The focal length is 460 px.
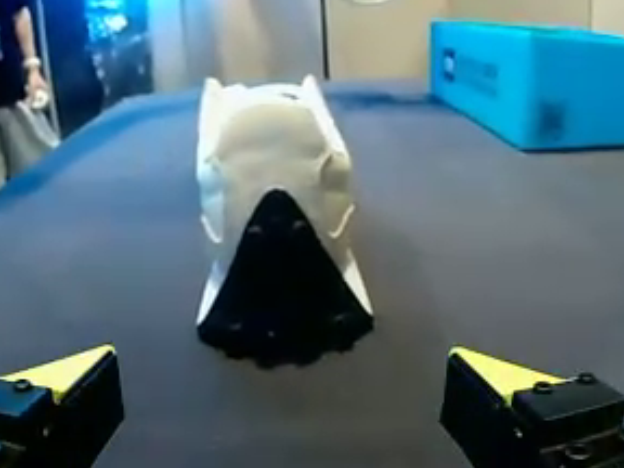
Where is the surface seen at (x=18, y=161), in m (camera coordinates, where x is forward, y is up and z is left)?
(1.224, 0.214, 0.935)

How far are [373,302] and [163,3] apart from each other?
2.213 metres

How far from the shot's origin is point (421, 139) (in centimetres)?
55.5

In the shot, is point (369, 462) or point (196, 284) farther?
point (196, 284)

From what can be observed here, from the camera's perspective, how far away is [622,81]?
0.463 metres

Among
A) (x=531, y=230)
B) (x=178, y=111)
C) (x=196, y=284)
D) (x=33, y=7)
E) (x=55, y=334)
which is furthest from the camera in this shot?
(x=33, y=7)

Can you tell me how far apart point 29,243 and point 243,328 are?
9.51 inches

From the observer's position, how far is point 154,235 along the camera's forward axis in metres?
0.350

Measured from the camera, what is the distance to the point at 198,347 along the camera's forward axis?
23.2cm

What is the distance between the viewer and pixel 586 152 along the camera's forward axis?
0.490 meters

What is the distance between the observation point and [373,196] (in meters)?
0.404

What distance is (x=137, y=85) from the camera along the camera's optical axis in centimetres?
218.3

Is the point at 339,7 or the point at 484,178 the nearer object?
the point at 484,178

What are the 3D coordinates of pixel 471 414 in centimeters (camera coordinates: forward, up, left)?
(9.7, -4.3, -3.8)

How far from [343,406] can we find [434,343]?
6.3 centimetres

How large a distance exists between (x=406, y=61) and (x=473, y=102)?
4.924ft

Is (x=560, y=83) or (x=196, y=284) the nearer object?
(x=196, y=284)

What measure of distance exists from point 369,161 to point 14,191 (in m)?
0.415

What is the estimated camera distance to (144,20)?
2055 millimetres

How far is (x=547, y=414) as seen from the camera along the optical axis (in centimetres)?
6.8

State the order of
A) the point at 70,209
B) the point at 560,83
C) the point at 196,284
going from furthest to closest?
1. the point at 560,83
2. the point at 70,209
3. the point at 196,284

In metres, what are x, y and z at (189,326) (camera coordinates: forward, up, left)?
(0.249, -0.053, 0.069)

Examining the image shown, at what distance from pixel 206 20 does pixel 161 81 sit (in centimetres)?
42.3
